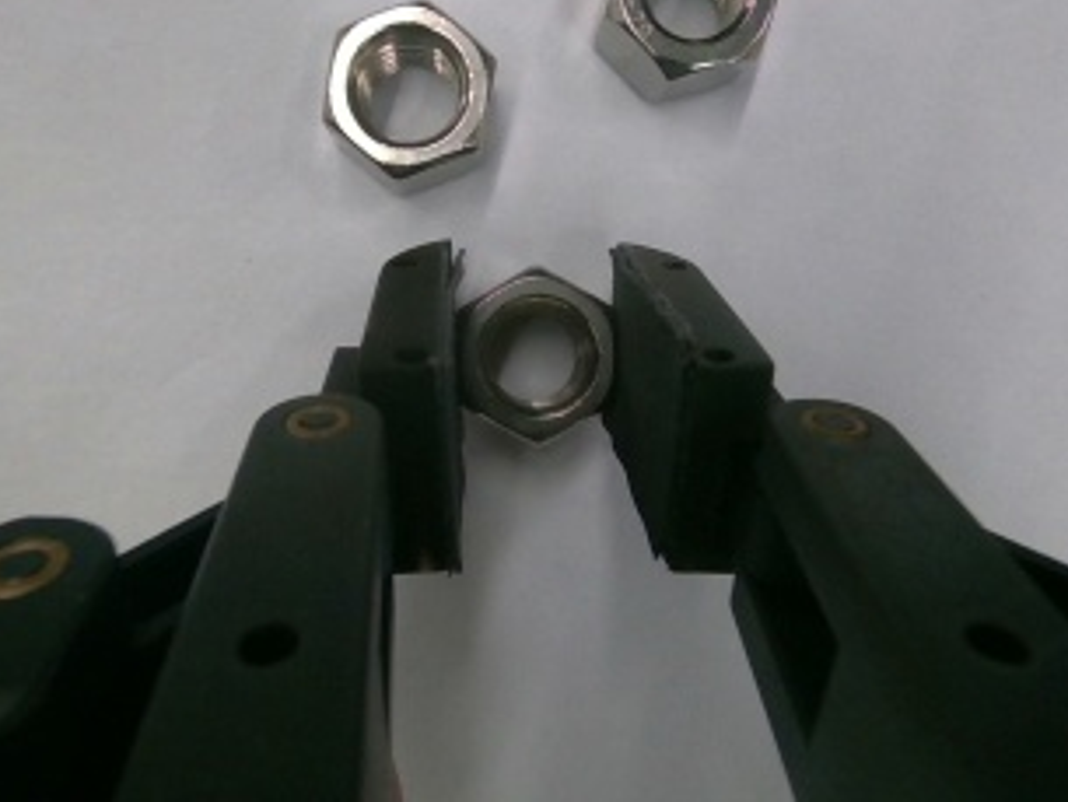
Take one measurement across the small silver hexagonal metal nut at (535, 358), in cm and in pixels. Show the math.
Actual span ≈ 2.2 cm
Opposite edges: (535, 271), (535, 443)
Span in the image = 443 - 271 = 172 px
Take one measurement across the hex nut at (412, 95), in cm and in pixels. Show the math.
Actual span ≈ 2.0 cm
Opposite edges: (330, 87), (486, 104)
Span in the image = √((486 - 330)² + (104 - 87)²) = 157 px
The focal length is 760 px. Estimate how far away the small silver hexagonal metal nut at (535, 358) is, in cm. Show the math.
Depth = focal length × actual span / span in the image = 760 × 2.2 / 172 = 9.7 cm
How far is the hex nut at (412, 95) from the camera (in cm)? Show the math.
Depth = focal length × actual span / span in the image = 760 × 2.0 / 157 = 9.7 cm
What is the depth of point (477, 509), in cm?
11.1
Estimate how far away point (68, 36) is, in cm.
10.7
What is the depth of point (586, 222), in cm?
11.0
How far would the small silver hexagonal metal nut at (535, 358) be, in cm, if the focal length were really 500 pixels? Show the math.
Depth = focal length × actual span / span in the image = 500 × 2.2 / 172 = 6.4 cm
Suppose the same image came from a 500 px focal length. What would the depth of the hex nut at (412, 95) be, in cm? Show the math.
Depth = focal length × actual span / span in the image = 500 × 2.0 / 157 = 6.4 cm
